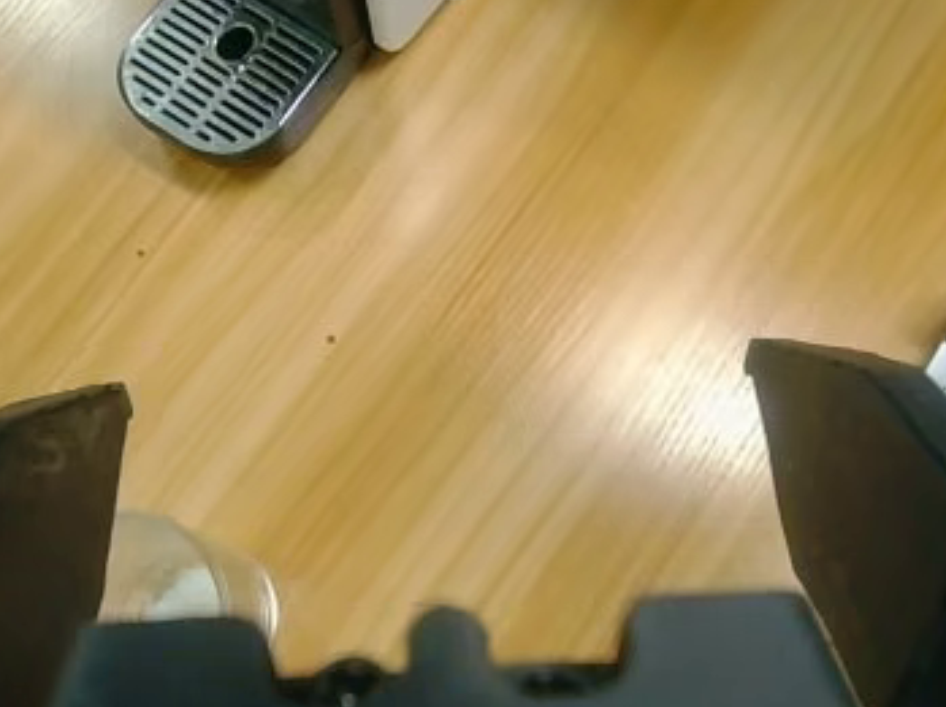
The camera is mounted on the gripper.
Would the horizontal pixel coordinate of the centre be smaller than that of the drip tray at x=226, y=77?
No
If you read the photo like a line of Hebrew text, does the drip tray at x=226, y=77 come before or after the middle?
After
